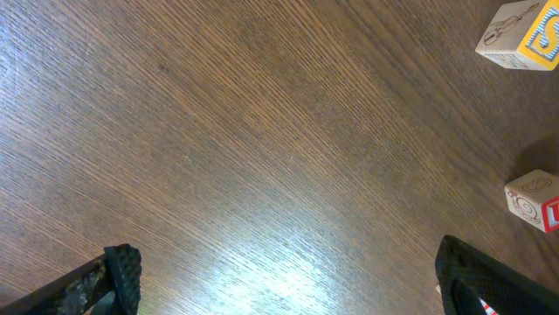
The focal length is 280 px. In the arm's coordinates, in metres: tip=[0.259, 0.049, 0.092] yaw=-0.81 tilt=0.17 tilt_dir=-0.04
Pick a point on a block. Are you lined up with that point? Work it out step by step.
Block: pixel (533, 191)
Going straight down, the gripper lands at: (260, 156)
Offset right in the image: about 0.204 m
Offset up in the image: about -0.027 m
Image right, in the arm's axes = (cos(yaw), sin(yaw)) = (cos(-0.81), sin(-0.81)) = (0.689, -0.724)
Image up, in the arm's axes = (-sin(yaw), cos(yaw)) = (0.724, 0.689)
Move = offset right * image right + offset up * image up = 0.204 * (0.689, -0.724) + (-0.027) * (0.724, 0.689) = (0.121, -0.166) m
New position = tip + move = (0.259, 0.049) + (0.121, -0.166) = (0.380, -0.117) m
Distance to move = sqrt(0.121^2 + (-0.166)^2) = 0.205 m
Lined up (within 0.02 m)? 0.205 >= 0.02, so no
